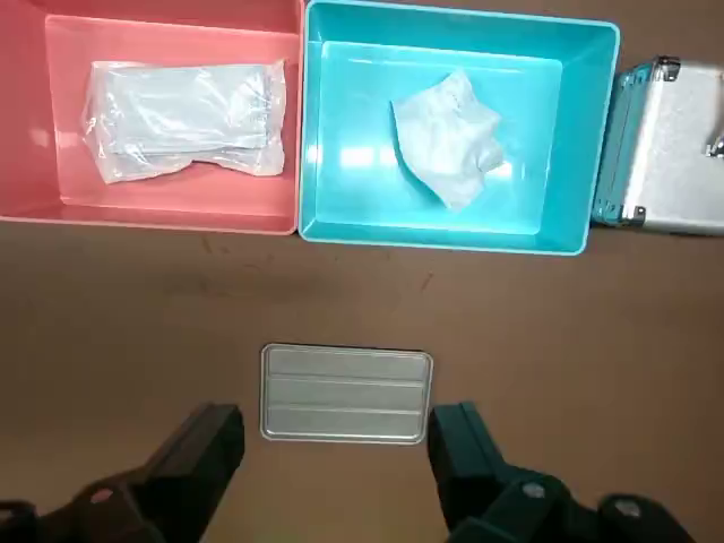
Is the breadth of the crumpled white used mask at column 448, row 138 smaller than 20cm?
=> yes
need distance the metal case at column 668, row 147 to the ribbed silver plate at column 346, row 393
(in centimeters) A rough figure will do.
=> 47cm
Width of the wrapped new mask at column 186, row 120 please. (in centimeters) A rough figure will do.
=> 11cm
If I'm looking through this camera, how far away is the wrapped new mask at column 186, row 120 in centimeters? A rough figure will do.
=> 50cm
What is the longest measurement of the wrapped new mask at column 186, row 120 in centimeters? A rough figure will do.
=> 23cm
